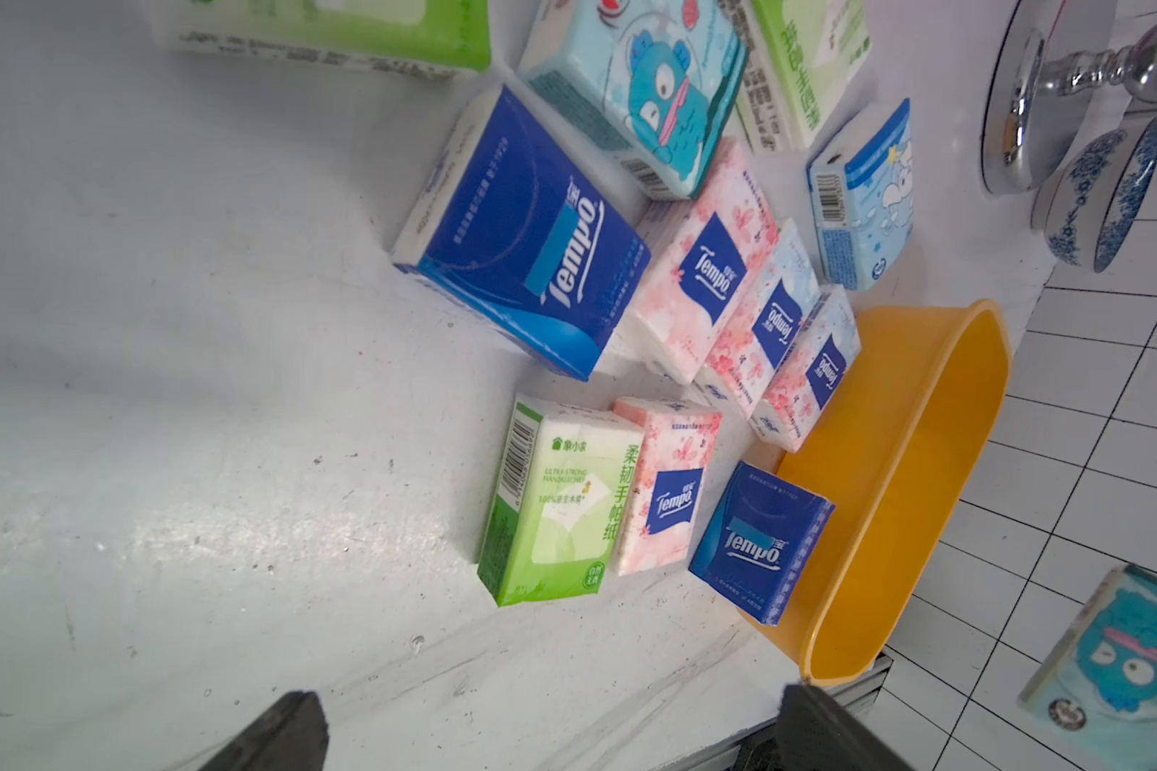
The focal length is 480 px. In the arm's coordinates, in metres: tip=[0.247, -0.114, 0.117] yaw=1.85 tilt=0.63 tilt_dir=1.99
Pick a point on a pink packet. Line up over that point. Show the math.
Pink packet: at (679, 423)
Where the gripper would land: (363, 492)
Offset right in the image ≈ 0.125 m
Offset up in the image ≈ 0.007 m
Image right, in the arm's axes = (cos(yaw), sin(yaw)) = (cos(1.85), sin(1.85)) = (-0.276, 0.961)
Image up, in the arm's axes = (-sin(yaw), cos(yaw)) = (-0.961, -0.276)
Move = offset right · image right + offset up · image up = 0.125 · (-0.276, 0.961) + 0.007 · (-0.961, -0.276) = (-0.041, 0.118) m
New position = tip + move = (0.247, -0.114) + (-0.041, 0.118) = (0.206, 0.004) m
Length of the move = √((-0.041)² + 0.118²) = 0.125 m
Lined up already (within 0.02 m)? 0.125 ≥ 0.02, so no
